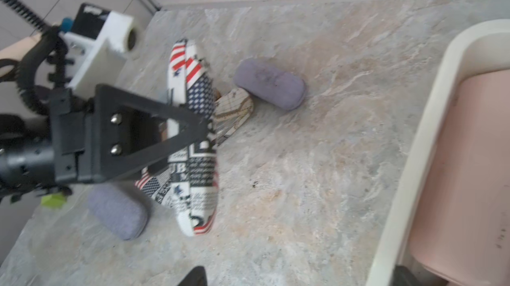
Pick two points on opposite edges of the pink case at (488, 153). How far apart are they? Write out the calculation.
Actual size: about 16.0 cm
Edge pixels: (461, 285), (506, 70)
Size in pixels = sqrt((506 - 461)^2 + (285 - 70)^2) = 220 px
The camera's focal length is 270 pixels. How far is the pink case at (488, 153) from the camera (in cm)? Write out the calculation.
Distance from the camera = focal length * actual size / size in pixels = 270 * 16.0 / 220 = 19.6 cm
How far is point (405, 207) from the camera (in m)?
0.20
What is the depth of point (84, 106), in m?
0.20
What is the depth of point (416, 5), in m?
0.50
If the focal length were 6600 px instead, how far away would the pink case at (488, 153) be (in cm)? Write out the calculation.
Distance from the camera = focal length * actual size / size in pixels = 6600 * 16.0 / 220 = 480.0 cm
